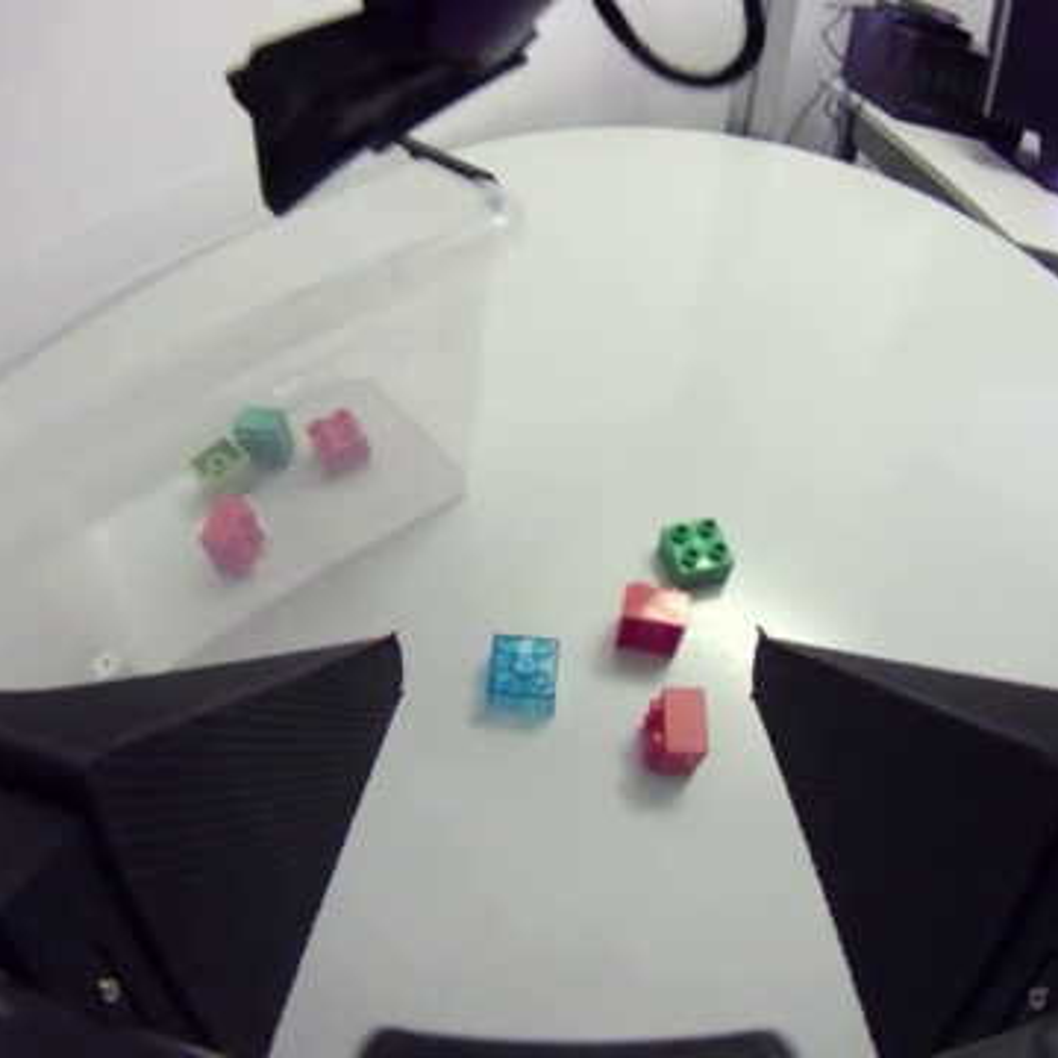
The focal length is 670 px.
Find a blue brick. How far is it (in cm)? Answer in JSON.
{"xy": [521, 677], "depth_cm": 29.7}
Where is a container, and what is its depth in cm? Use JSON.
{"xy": [207, 310], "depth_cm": 34.3}
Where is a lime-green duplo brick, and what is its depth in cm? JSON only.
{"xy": [697, 556], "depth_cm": 34.4}
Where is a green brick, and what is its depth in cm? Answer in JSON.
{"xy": [265, 439], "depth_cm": 25.2}
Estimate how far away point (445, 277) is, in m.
0.248
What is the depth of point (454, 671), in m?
0.316
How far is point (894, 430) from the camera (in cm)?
45.0
